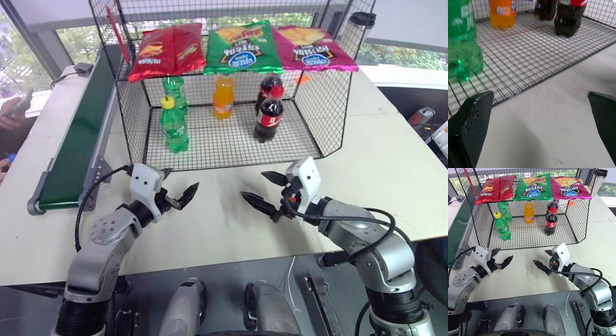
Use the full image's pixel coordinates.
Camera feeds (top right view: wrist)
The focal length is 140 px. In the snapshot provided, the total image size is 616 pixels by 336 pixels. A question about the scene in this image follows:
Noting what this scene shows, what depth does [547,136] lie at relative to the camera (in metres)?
0.144

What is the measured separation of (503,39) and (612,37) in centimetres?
26.7

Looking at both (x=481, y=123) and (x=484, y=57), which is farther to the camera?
(x=484, y=57)

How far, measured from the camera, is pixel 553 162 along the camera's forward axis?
0.125 metres

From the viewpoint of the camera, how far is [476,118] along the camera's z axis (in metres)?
0.072

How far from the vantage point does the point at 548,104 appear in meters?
0.176

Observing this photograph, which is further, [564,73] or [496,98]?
[564,73]

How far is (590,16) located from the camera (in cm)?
42.9

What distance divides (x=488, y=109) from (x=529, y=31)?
10.94 inches

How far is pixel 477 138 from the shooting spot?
0.236 feet

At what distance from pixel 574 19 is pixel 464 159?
0.308 m

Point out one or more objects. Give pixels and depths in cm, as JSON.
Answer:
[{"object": "basket", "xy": [532, 56], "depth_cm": 25.4}, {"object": "orange bottle", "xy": [502, 13], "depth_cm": 29.2}]

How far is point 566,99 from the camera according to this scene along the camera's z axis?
184 mm

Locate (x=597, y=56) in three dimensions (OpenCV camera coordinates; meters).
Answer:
(0.128, -0.053, 0.271)

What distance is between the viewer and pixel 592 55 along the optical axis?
0.273m

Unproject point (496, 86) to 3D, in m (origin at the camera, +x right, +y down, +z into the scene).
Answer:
(-0.049, 0.004, 0.192)

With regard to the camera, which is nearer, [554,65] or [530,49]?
[554,65]

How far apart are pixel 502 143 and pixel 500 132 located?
11mm
